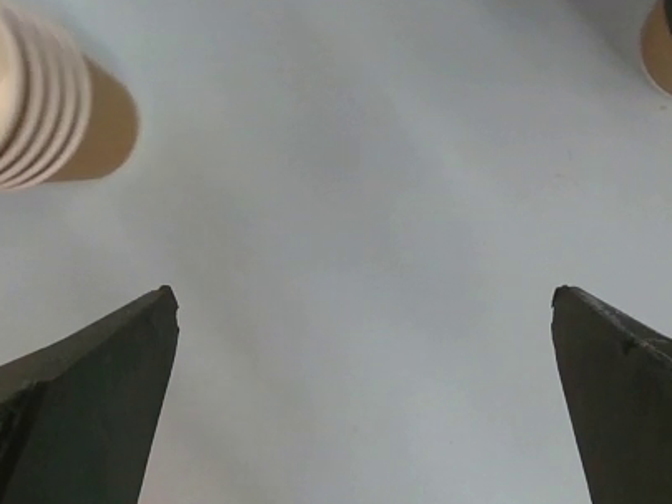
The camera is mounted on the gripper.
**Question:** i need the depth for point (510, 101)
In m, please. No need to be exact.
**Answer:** 0.37 metres

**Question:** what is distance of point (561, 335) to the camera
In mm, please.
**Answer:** 143 millimetres

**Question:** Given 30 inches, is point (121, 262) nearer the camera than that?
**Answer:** Yes

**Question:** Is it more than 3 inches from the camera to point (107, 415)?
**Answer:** Yes

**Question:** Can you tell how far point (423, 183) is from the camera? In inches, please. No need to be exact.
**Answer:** 15 inches

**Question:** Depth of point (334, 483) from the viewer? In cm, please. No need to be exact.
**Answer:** 39 centimetres

